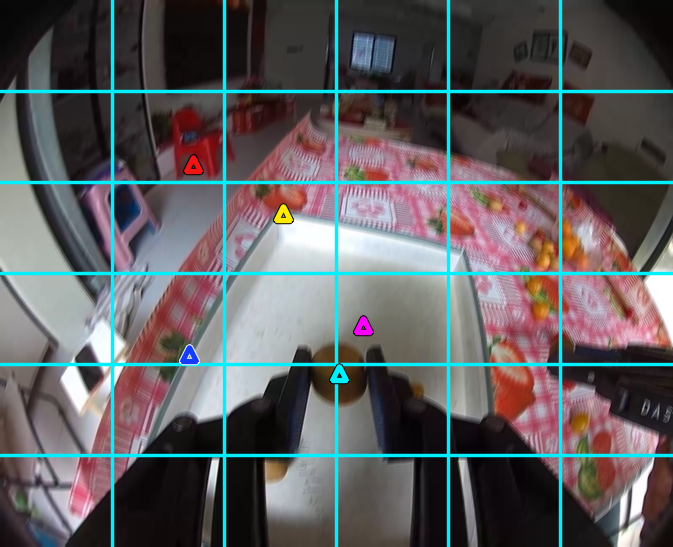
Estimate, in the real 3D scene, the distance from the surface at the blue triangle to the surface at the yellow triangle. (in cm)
17.5 centimeters

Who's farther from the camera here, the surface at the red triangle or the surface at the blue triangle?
the surface at the red triangle

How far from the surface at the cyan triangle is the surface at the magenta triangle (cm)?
11.5 centimeters

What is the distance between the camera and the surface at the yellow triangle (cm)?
26.5 centimeters

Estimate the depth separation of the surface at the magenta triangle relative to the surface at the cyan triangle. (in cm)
11.3 centimeters

